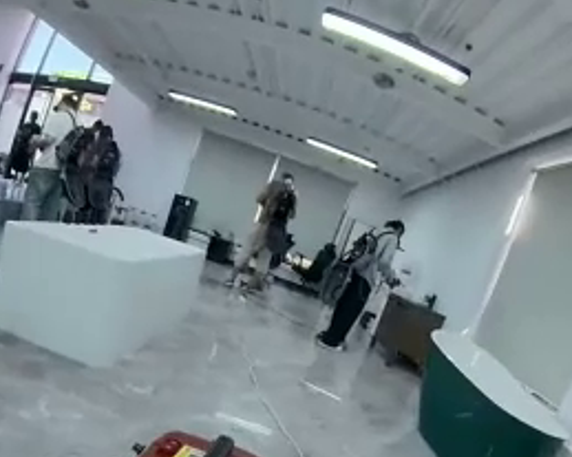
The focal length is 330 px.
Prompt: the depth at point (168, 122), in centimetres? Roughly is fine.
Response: 625 cm

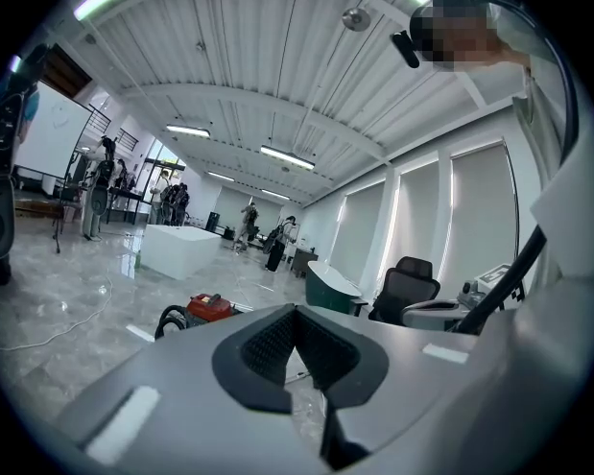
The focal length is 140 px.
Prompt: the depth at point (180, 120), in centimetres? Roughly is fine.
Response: 227 cm

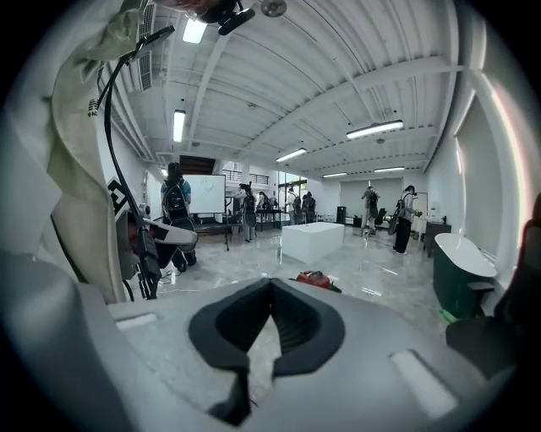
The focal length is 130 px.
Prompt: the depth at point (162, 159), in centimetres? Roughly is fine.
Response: 323 cm

